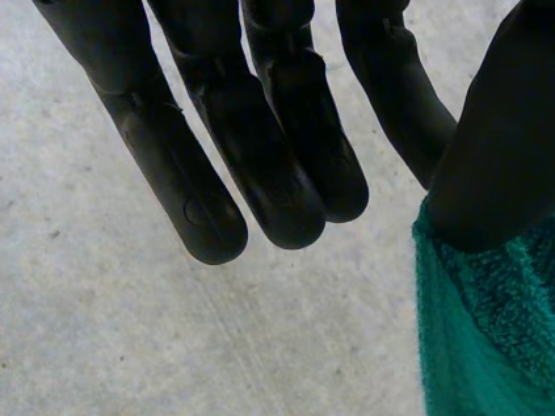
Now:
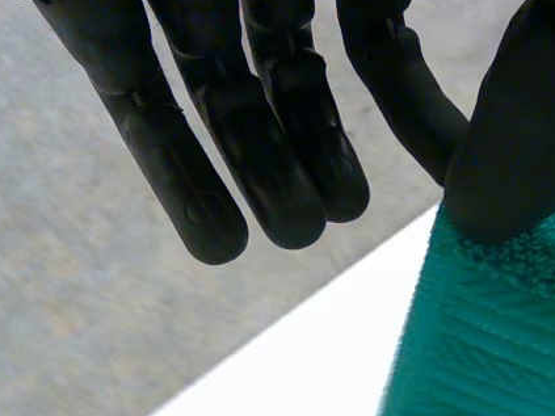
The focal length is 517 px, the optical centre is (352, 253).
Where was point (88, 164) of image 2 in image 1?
[94, 414]
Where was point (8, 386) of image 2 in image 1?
out of view
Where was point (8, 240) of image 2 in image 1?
out of view
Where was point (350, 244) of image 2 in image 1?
out of view
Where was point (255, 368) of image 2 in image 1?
out of view
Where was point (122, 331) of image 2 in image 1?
out of view
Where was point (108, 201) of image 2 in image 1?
out of view
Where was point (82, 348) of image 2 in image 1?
out of view
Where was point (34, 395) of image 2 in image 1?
out of view
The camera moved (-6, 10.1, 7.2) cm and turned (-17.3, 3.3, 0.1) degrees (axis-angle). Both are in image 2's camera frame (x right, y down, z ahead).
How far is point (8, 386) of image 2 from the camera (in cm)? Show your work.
In image 1: out of view, so can't triangulate
Depth by eye ≈ 53.7 cm
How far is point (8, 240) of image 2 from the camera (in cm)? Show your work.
In image 1: out of view, so can't triangulate
Depth by eye ≈ 52.3 cm
